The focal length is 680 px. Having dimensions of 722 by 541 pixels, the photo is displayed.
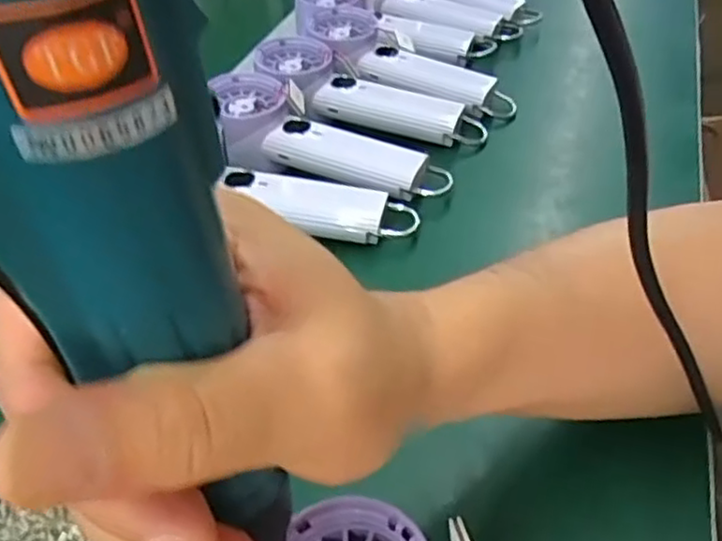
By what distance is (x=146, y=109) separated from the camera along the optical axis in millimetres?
103

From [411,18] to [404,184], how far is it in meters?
0.26

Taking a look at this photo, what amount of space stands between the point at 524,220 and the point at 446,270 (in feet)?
0.21

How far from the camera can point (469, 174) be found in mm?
513

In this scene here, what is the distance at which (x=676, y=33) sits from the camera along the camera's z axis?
0.66 meters

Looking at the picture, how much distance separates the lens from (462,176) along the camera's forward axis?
1.687 ft

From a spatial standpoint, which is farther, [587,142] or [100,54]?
[587,142]

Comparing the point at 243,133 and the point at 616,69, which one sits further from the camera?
the point at 243,133

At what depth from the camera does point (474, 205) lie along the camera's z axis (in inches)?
18.92

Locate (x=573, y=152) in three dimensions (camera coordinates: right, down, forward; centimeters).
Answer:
(16.5, -9.2, 51.9)

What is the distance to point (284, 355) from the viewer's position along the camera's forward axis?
145mm

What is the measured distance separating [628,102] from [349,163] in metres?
0.35

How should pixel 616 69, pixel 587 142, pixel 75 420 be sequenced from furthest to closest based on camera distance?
pixel 587 142 > pixel 616 69 > pixel 75 420

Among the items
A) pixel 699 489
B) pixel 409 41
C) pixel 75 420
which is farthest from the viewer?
pixel 409 41

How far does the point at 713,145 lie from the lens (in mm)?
1135

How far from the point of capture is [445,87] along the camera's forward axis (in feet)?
1.86

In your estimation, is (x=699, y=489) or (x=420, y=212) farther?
(x=420, y=212)

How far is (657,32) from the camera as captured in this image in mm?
661

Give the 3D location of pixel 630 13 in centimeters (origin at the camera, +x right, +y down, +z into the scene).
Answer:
(26.8, -25.6, 65.9)

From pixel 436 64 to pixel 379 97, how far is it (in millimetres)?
78

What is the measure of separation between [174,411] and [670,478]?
0.25m

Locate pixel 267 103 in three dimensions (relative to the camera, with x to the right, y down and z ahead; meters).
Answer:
(-0.071, -0.128, 0.526)
